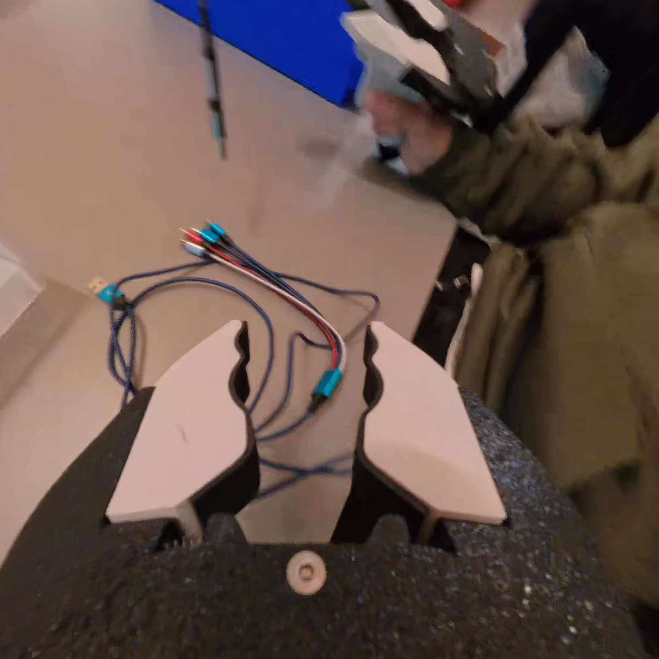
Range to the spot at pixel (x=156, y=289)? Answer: Roughly 25.6 centimetres.
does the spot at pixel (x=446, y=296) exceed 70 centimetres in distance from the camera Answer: No
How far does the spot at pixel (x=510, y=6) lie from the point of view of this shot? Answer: 67.1 centimetres, roughly.
